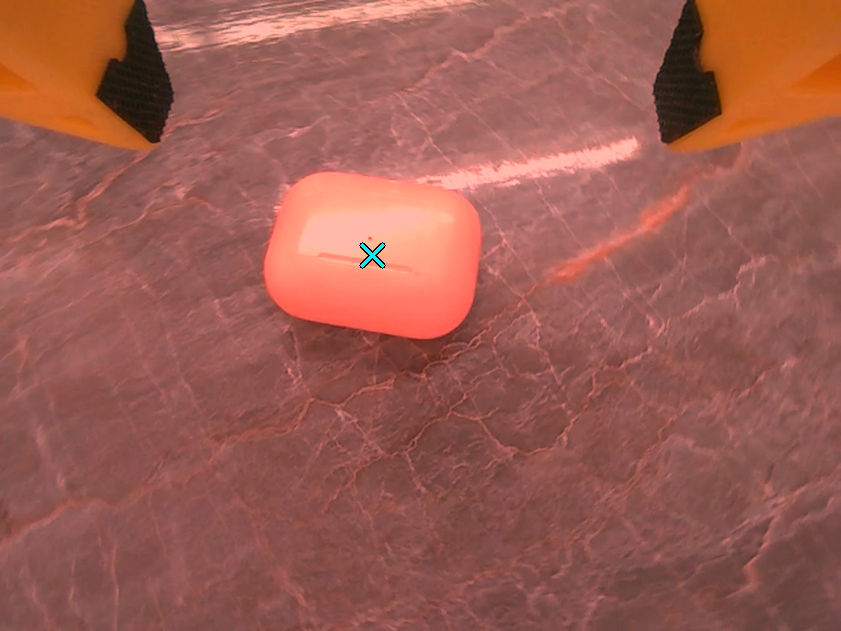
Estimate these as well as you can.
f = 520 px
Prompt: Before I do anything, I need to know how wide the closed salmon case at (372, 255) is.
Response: 0.057 metres

